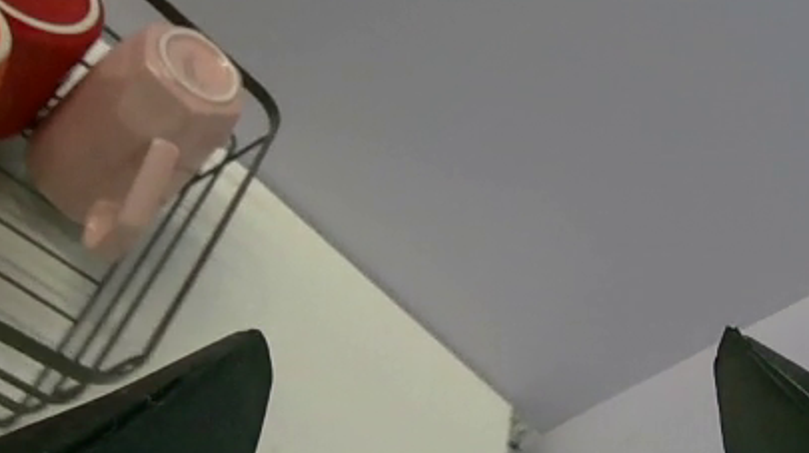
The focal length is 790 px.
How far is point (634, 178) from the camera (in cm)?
60.4
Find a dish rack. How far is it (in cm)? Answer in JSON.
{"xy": [6, 258], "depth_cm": 42.9}
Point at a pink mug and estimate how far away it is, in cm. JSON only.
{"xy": [156, 106], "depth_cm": 40.5}
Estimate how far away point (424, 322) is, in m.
0.71
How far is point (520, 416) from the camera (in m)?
0.77
